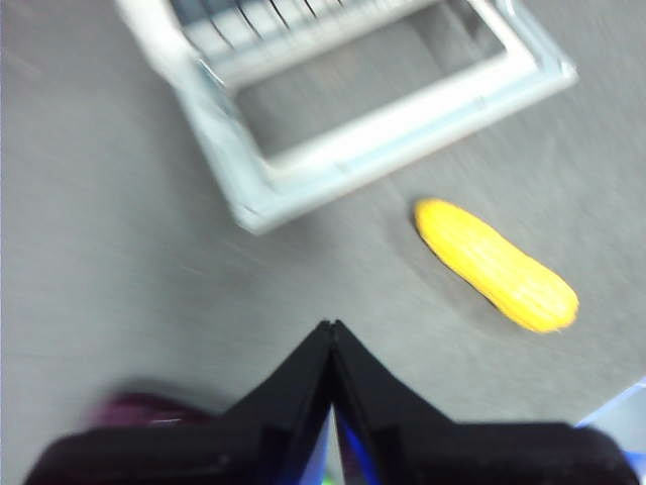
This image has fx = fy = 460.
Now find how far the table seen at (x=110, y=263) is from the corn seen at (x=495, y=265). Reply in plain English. The distance separating the corn seen at (x=495, y=265) and the table seen at (x=110, y=263) is roughly 291 millimetres.
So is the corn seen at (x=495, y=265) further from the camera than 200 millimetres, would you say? Yep.
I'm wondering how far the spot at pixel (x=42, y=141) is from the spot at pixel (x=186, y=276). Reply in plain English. A string stretched from the spot at pixel (x=186, y=276) to the spot at pixel (x=42, y=141) would measure 170 millimetres.
